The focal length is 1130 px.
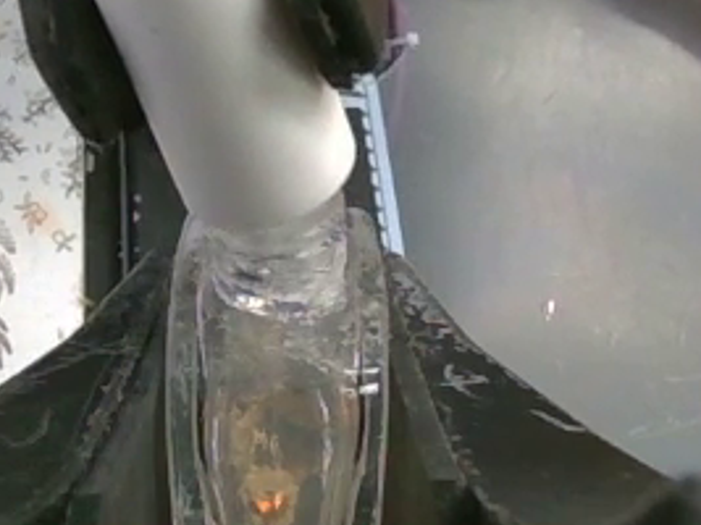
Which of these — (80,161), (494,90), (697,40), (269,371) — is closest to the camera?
(269,371)

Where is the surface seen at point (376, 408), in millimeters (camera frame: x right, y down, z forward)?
(2, 12, 94)

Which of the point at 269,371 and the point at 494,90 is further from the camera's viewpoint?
the point at 494,90

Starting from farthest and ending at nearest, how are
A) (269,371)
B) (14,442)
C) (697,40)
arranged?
(697,40)
(269,371)
(14,442)

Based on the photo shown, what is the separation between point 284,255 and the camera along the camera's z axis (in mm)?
107

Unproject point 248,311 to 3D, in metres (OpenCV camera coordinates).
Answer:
(-0.010, 0.004, 0.108)

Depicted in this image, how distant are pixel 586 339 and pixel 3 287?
0.913 feet

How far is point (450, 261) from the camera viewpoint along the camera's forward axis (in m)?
0.549

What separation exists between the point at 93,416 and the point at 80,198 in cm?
40.7

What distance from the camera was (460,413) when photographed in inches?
3.68

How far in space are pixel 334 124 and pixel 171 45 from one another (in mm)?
18

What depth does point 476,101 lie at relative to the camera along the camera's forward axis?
60.8 centimetres

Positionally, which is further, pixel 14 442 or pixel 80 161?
pixel 80 161

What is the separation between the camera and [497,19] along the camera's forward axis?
0.645m

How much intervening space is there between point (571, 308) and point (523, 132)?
10.3cm

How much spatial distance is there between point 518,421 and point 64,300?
0.393m

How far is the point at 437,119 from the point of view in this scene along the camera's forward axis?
0.589m

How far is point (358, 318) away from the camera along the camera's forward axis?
0.112 m

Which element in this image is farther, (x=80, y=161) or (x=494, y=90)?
(x=494, y=90)

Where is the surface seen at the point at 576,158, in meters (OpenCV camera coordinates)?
(0.122, -0.057, 0.618)

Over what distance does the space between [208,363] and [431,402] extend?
23 millimetres

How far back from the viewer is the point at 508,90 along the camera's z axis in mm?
621

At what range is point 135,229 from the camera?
48.8 centimetres
